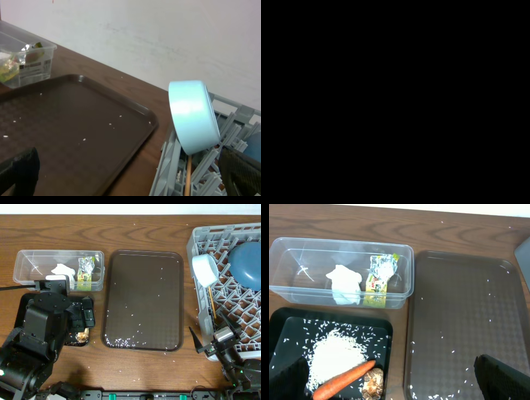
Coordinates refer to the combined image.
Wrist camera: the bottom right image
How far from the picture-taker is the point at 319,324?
0.411 m

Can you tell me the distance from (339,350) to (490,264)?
473 mm

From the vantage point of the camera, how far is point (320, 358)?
379 mm

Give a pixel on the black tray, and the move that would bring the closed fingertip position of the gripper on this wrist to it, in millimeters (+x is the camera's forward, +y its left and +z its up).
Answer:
(283, 335), offset (298, 262, -42)

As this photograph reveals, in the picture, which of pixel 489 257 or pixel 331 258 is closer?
pixel 331 258

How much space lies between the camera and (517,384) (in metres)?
0.067

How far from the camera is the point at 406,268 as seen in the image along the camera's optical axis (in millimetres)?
430

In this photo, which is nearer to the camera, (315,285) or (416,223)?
(315,285)

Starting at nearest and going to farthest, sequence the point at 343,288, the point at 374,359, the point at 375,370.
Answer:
the point at 375,370
the point at 374,359
the point at 343,288

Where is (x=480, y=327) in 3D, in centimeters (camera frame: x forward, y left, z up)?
(44.0, -19.9, -6.2)

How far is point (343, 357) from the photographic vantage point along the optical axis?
0.384 meters

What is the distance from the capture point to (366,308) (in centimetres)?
43.9

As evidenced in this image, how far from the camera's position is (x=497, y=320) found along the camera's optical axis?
45.1 centimetres

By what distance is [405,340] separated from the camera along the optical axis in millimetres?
413

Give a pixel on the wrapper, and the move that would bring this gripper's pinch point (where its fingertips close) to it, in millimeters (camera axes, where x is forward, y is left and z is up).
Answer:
(378,277), offset (331, 45, 92)

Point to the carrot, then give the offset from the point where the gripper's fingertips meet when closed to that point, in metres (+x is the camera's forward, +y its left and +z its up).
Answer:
(345, 378), offset (0.257, 0.105, -0.121)

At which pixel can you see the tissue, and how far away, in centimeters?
(343, 283), 44.2 centimeters

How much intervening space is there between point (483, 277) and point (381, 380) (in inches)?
15.05

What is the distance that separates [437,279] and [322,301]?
0.995 feet

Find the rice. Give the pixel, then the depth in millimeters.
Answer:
[334, 356], 383 millimeters

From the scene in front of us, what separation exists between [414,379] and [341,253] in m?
0.337

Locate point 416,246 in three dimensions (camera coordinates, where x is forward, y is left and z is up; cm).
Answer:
(53.2, -4.9, 16.7)
